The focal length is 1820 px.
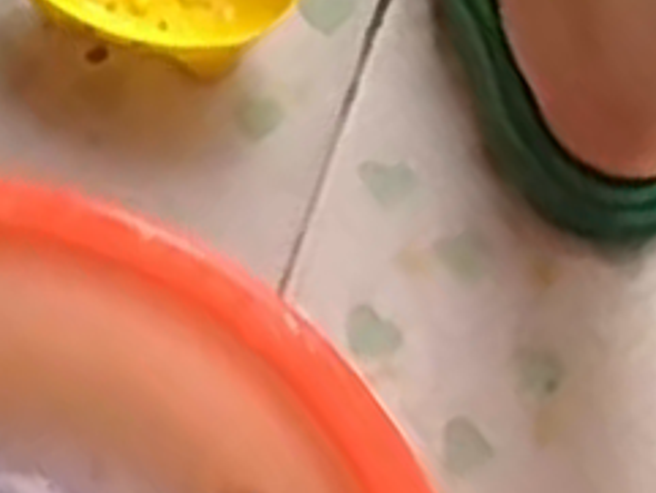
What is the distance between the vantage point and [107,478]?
69.3 cm

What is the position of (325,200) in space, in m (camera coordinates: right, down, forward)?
(-0.001, -0.019, 0.763)

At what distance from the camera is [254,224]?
2.500ft

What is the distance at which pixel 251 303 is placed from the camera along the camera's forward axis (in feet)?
2.055

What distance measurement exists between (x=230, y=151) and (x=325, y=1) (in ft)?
0.256

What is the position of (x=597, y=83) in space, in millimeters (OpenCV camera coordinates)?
(101, -61, 691)

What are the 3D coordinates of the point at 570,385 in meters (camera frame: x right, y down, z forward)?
(0.097, 0.055, 0.752)

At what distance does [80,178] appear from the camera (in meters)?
0.762

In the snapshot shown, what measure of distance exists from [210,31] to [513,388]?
0.621ft

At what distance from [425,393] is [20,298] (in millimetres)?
173

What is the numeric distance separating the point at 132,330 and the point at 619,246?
0.690 ft

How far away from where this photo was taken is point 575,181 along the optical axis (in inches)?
29.18

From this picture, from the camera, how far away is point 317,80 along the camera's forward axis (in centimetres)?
77.2

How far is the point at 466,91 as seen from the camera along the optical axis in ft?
2.534

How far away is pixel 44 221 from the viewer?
0.627 meters

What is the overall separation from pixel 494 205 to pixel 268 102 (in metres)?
0.104

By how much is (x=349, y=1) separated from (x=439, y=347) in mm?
153

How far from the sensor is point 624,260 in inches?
30.17
